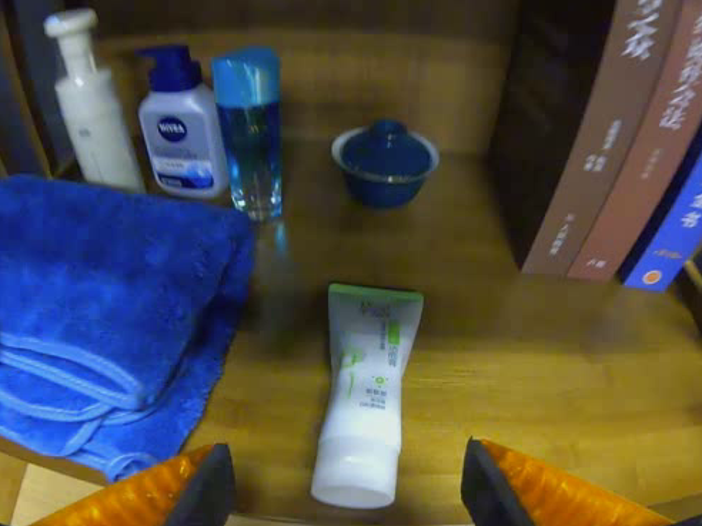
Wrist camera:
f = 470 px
more remote of pixel (199, 134) and pixel (615, 508) = pixel (199, 134)
folded blue towel (x, y) = (69, 308)
pump bottle (x, y) = (93, 101)
pixel (627, 347) distance to camera (mm) = 262
depth reading for the tabletop at (568, 378) (mm) = 246
